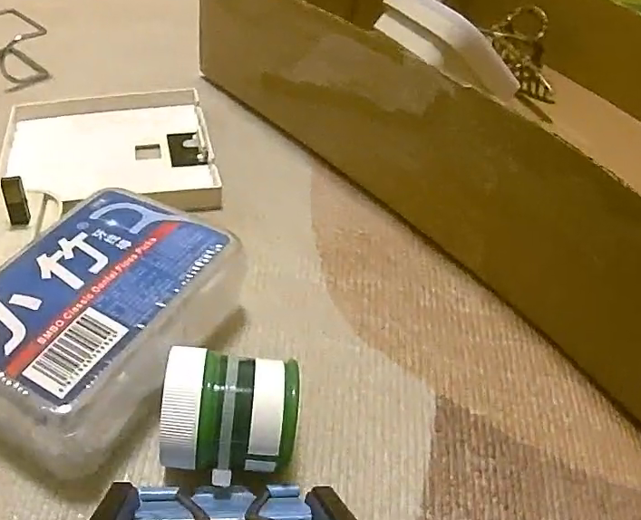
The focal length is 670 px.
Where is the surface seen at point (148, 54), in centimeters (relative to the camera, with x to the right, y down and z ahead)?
(-9.3, -11.7, 36.0)

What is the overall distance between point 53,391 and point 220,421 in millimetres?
40

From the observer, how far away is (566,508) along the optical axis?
172mm

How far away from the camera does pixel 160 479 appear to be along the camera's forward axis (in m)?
0.163

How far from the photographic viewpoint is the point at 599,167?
179 millimetres

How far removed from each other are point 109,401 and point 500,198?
0.443 feet

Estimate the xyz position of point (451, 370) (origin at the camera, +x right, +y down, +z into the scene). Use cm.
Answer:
(4.1, 3.3, 20.6)

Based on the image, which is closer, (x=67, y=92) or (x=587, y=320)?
(x=587, y=320)

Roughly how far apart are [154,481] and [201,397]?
0.099 feet

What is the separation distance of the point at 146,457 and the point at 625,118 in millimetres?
331

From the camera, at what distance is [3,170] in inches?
10.16

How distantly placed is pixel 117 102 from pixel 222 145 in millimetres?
61

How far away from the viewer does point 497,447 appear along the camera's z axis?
0.186 meters

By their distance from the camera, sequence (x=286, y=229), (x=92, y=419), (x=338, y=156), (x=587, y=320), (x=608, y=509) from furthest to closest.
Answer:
(x=338, y=156)
(x=286, y=229)
(x=587, y=320)
(x=608, y=509)
(x=92, y=419)

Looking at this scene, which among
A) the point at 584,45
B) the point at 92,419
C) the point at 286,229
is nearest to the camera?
the point at 92,419

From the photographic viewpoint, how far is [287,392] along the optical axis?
0.518 ft

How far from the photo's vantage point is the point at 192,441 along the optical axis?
15.2 centimetres

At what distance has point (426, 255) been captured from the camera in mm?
246

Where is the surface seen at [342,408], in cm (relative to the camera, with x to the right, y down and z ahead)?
(0.7, 4.2, 19.1)

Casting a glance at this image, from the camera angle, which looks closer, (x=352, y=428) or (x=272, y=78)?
(x=352, y=428)

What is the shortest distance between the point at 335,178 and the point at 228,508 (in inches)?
6.71

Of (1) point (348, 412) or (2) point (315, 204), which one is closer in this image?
(1) point (348, 412)

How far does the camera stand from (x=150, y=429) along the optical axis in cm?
17.4
